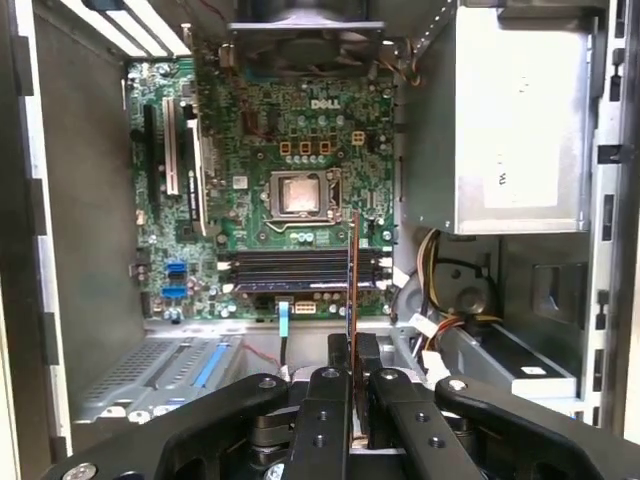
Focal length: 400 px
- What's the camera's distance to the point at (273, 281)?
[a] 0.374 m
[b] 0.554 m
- [a]
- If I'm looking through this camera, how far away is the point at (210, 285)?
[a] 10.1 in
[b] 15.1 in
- [b]
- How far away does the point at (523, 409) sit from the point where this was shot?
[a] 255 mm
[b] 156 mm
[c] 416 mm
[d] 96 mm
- [d]
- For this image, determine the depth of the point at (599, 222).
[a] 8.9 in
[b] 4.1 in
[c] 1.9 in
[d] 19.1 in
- [a]
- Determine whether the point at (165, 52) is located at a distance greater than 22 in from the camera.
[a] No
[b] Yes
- [a]
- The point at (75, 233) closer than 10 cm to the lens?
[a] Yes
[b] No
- [b]
